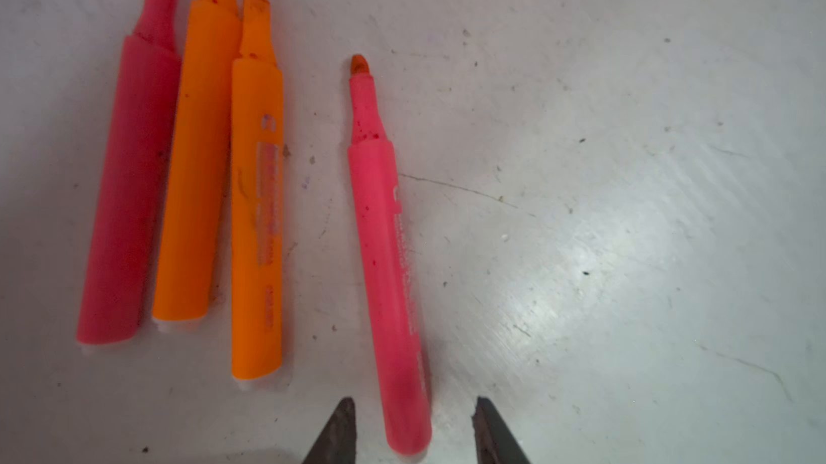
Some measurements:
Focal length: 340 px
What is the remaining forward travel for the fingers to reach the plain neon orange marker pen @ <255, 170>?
I'd say 3.9 centimetres.

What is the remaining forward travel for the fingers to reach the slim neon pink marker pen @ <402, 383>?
I'd say 1.4 centimetres.

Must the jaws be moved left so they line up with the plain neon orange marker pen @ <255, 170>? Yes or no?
Yes.

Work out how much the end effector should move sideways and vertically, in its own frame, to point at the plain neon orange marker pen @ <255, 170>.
Go 4.8 centimetres to the left and 5.6 centimetres up.

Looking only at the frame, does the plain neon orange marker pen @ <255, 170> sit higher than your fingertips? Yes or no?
Yes.

